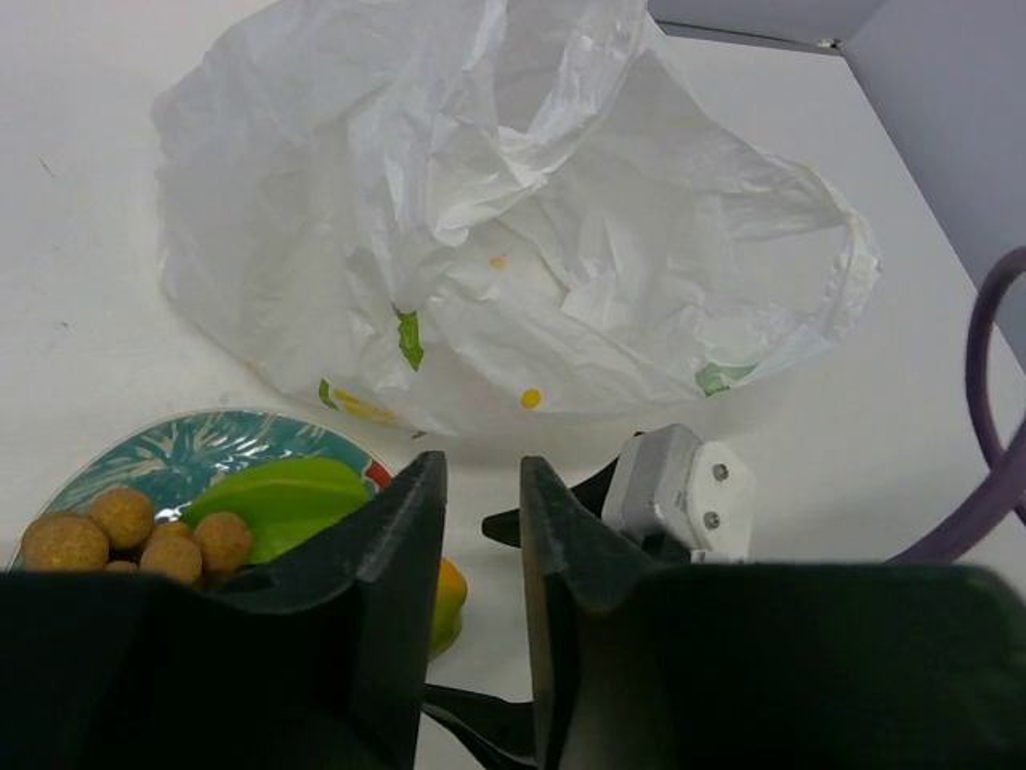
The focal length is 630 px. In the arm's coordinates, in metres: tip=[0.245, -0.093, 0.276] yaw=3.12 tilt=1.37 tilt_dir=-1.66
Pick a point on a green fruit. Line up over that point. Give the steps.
Green fruit: pixel (286, 501)
Where the gripper would land: (349, 610)
Offset right in the picture ≈ -0.045 m
Offset up in the picture ≈ 0.046 m
Picture right, in the arm's axes = (cos(yaw), sin(yaw)) = (cos(3.12), sin(3.12)) = (-1.000, 0.022)
Picture up, in the arm's axes = (-sin(yaw), cos(yaw)) = (-0.022, -1.000)
Move = offset right * picture right + offset up * picture up = -0.045 * (-1.000, 0.022) + 0.046 * (-0.022, -1.000) = (0.044, -0.047) m
New position = tip + move = (0.245, -0.093) + (0.044, -0.047) = (0.289, -0.140) m
Length of the move = sqrt(0.044^2 + (-0.047)^2) = 0.064 m
Lined up already (within 0.02 m)? 0.064 >= 0.02, so no
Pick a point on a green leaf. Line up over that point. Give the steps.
Green leaf: pixel (411, 348)
Where the gripper would land: (349, 610)
Offset right in the picture ≈ 0.006 m
Offset up in the picture ≈ 0.124 m
Picture right, in the arm's axes = (cos(yaw), sin(yaw)) = (cos(3.12), sin(3.12)) = (-1.000, 0.022)
Picture up, in the arm's axes = (-sin(yaw), cos(yaw)) = (-0.022, -1.000)
Move = offset right * picture right + offset up * picture up = 0.006 * (-1.000, 0.022) + 0.124 * (-0.022, -1.000) = (-0.009, -0.124) m
New position = tip + move = (0.245, -0.093) + (-0.009, -0.124) = (0.236, -0.217) m
Length of the move = sqrt((-0.009)^2 + (-0.124)^2) = 0.124 m
Lined up already (within 0.02 m)? 0.124 >= 0.02, so no
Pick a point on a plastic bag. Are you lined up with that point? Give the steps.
Plastic bag: pixel (460, 217)
Where the gripper would land: (349, 610)
Offset right in the picture ≈ 0.011 m
Offset up in the picture ≈ 0.151 m
Picture right, in the arm's axes = (cos(yaw), sin(yaw)) = (cos(3.12), sin(3.12)) = (-1.000, 0.022)
Picture up, in the arm's axes = (-sin(yaw), cos(yaw)) = (-0.022, -1.000)
Move = offset right * picture right + offset up * picture up = 0.011 * (-1.000, 0.022) + 0.151 * (-0.022, -1.000) = (-0.014, -0.151) m
New position = tip + move = (0.245, -0.093) + (-0.014, -0.151) = (0.231, -0.244) m
Length of the move = sqrt((-0.014)^2 + (-0.151)^2) = 0.152 m
Lined up (within 0.02 m)? 0.152 >= 0.02, so no
